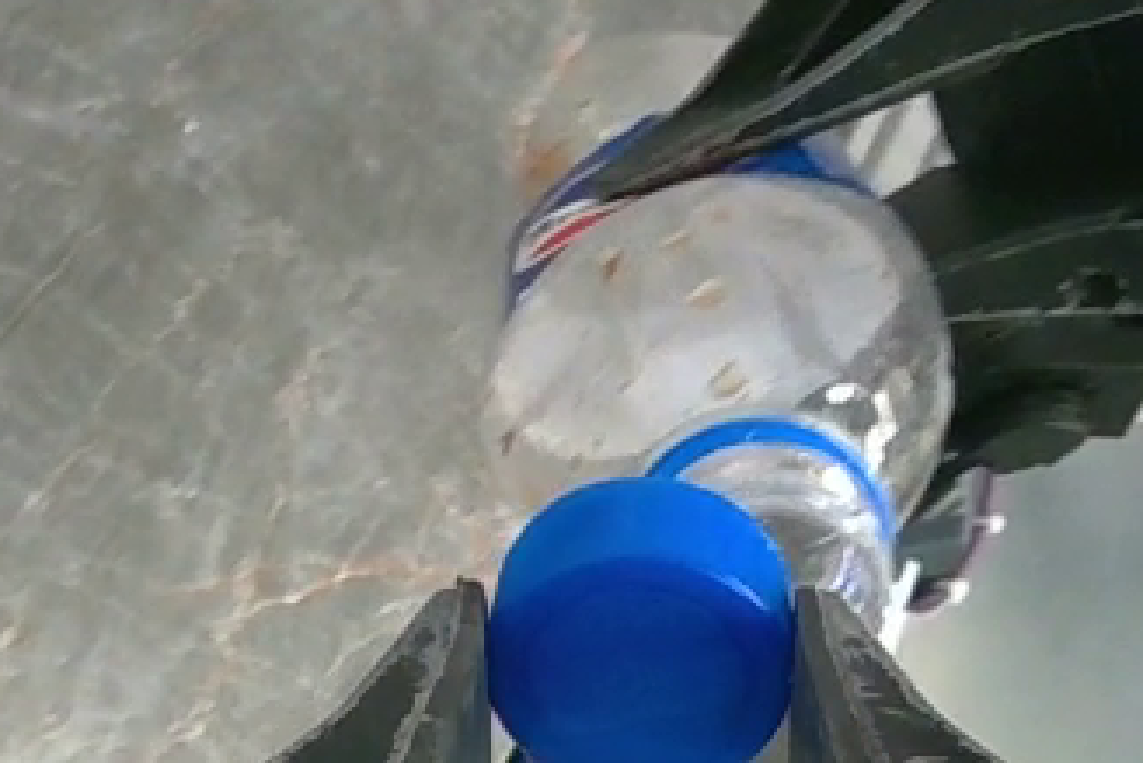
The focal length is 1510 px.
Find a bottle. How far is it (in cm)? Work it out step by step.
Position in the image: (726, 367)
Edges: (490, 388), (933, 465)
Size in the image = sqrt((933 - 490)^2 + (465 - 388)^2) = 450 px
Physical size: about 6.2 cm
Distance = focal length * physical size / size in the image = 1510 * 6.2 / 450 = 20.8 cm
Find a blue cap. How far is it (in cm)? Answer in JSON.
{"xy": [642, 594], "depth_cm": 13.5}
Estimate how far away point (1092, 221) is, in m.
0.255
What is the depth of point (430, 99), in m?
0.494
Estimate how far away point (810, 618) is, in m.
0.132
